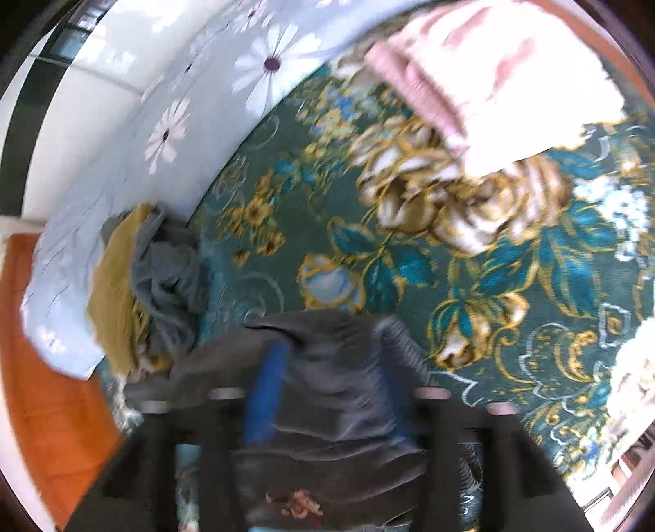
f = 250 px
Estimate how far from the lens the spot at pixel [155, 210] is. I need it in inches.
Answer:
13.5
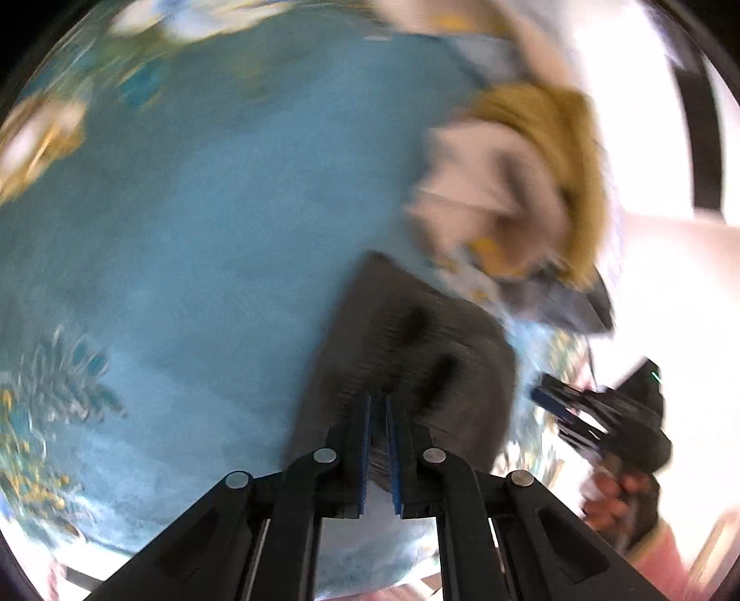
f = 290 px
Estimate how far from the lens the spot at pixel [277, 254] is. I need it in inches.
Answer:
7.0
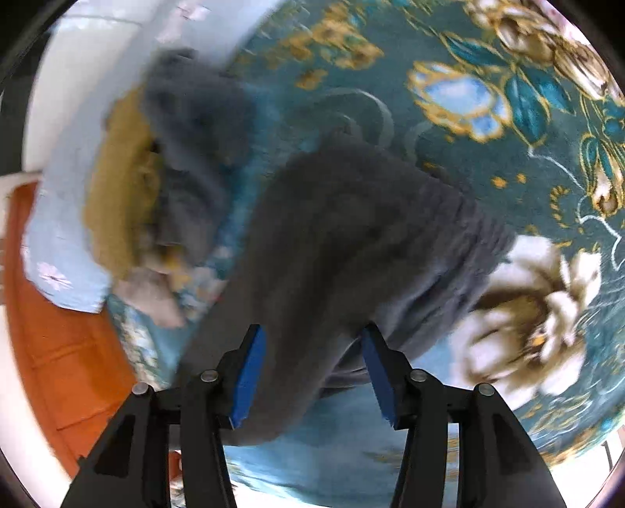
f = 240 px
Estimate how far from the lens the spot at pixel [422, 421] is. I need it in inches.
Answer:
2.1
